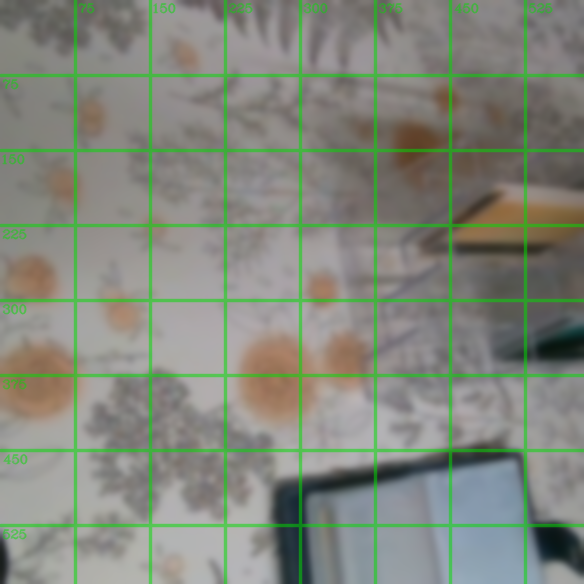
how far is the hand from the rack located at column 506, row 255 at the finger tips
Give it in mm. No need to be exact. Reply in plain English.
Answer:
Around 262mm to the rack located at column 506, row 255.
